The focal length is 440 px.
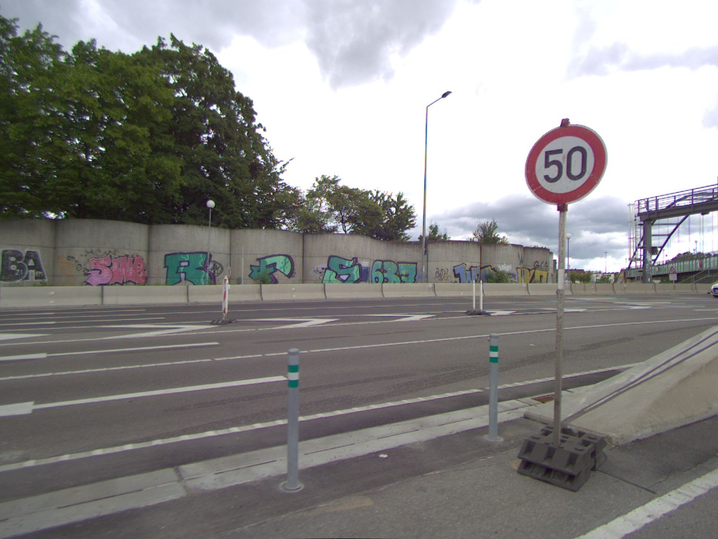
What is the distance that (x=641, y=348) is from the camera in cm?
937

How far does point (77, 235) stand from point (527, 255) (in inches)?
1289

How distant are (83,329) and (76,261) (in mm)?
15711

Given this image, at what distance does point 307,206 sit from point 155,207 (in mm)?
9485

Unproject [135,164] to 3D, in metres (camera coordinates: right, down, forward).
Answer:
(-11.70, -5.29, 22.85)

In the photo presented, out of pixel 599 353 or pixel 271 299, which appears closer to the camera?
pixel 599 353

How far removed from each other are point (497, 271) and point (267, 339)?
27.9 meters

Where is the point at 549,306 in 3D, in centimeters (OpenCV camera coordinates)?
(800, 150, 1878)

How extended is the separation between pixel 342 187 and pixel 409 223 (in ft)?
34.1

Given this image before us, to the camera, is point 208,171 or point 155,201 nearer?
point 155,201

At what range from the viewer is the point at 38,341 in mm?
8845

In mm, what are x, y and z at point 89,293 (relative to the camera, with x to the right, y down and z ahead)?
(-11436, 973, 18444)

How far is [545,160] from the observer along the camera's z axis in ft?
11.5

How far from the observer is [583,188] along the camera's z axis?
3358 mm

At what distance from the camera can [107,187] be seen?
22139mm

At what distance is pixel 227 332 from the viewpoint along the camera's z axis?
10.5m

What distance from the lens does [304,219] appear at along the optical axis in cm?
2847

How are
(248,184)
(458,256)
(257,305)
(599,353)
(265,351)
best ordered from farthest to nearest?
(458,256), (248,184), (257,305), (599,353), (265,351)

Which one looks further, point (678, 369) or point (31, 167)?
point (31, 167)

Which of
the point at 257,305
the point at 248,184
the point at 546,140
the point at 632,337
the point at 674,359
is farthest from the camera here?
the point at 248,184

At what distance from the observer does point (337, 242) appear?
2913 cm

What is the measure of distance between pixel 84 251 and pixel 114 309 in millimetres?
10415

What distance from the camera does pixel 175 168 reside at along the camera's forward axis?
24.1 metres
